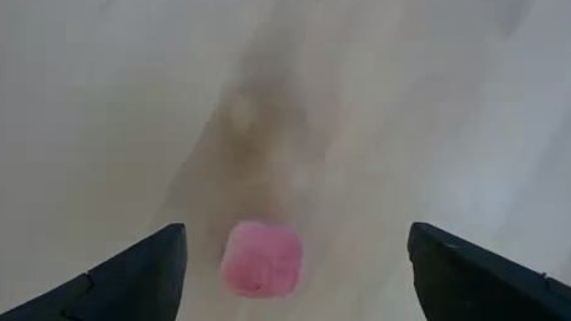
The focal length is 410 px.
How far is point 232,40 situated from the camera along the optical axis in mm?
150

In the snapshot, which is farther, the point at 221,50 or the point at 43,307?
the point at 221,50

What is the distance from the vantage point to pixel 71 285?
6.6cm

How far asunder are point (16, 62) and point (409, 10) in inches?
5.95

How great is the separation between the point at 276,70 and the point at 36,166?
0.093 meters

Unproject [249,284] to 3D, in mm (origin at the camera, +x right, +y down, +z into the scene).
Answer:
(-13, 46, 148)

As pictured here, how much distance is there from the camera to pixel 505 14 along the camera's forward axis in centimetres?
19.3

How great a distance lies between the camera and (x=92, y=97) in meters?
0.134

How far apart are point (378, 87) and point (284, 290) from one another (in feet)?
0.300

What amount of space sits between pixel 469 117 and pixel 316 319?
115 millimetres

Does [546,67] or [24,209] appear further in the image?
[546,67]

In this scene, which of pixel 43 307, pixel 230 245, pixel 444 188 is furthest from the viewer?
pixel 444 188

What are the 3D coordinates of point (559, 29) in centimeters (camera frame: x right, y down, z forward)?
(13.0, -6.3, 20.5)

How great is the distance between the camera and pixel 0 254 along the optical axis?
5.08 inches

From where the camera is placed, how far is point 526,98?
204 millimetres

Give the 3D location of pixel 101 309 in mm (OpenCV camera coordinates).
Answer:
(-28, 23, 58)

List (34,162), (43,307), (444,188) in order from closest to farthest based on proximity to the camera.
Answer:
(43,307), (34,162), (444,188)

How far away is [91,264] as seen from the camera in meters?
0.141

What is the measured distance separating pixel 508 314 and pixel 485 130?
0.488ft

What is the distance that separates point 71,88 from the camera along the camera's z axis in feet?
0.432

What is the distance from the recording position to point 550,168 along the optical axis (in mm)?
215

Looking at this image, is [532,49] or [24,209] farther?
[532,49]

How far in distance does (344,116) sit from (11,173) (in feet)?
0.413
